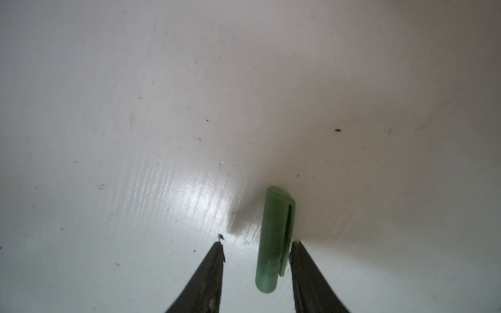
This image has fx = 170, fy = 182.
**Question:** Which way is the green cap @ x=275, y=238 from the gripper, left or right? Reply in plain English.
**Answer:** Hmm, right.

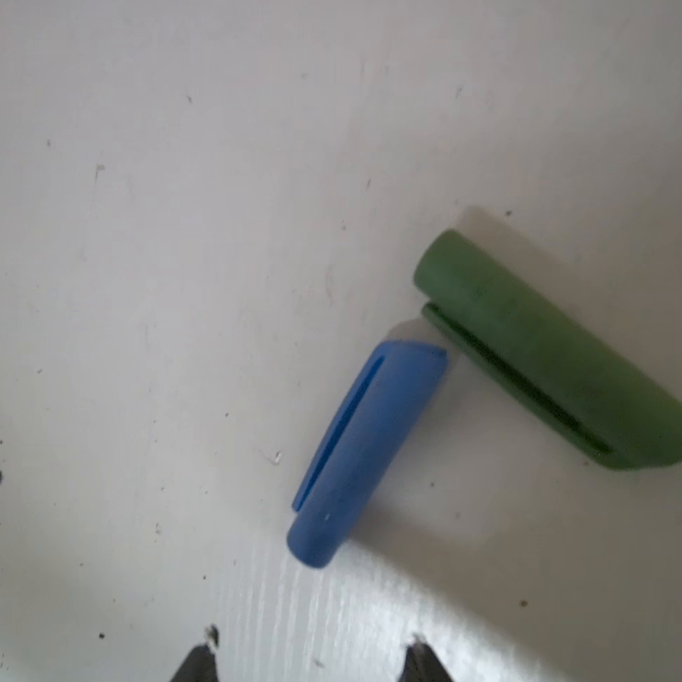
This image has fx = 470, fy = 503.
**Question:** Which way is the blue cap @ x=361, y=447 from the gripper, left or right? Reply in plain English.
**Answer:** Hmm, right.

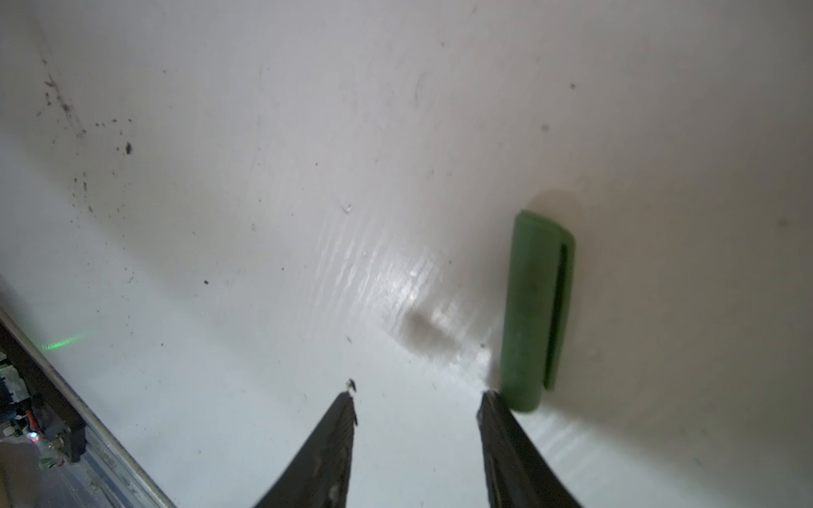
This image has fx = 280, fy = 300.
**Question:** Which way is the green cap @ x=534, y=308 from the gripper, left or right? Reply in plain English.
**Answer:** Hmm, right.

